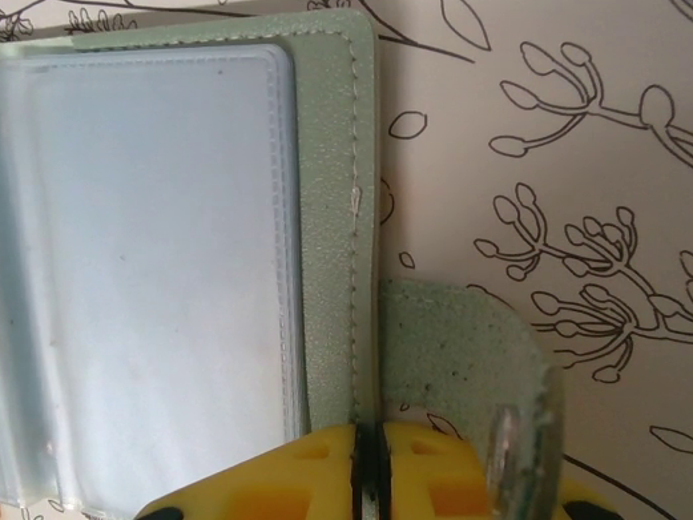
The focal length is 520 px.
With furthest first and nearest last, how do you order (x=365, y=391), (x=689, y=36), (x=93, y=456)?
(x=93, y=456)
(x=365, y=391)
(x=689, y=36)

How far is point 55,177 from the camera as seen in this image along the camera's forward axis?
0.338 ft

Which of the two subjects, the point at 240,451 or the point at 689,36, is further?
the point at 240,451

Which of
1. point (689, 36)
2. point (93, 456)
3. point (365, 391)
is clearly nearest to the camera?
point (689, 36)

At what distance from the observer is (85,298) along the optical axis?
10.6cm

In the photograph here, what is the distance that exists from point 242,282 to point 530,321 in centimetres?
4.8

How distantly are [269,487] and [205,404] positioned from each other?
0.113ft

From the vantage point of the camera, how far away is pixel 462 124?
78 millimetres

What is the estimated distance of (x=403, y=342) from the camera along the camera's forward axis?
8.7 cm

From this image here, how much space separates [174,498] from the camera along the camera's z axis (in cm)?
6.6

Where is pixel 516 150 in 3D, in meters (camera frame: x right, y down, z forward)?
(0.025, -0.016, 0.076)

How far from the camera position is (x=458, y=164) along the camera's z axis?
0.079m

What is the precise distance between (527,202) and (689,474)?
0.154ft

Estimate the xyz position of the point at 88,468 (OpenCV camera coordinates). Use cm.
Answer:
(-5.8, 4.7, 11.9)

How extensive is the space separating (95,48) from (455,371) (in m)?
0.087

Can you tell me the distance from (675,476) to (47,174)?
0.401 ft

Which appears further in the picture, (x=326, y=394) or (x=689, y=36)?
(x=326, y=394)

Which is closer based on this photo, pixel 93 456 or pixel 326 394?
pixel 326 394

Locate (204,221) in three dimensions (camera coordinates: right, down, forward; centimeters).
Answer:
(-2.5, -0.7, 9.2)

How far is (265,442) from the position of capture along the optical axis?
9.8 cm

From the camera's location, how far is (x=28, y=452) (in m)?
0.122

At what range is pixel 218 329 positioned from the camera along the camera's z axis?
0.314 feet
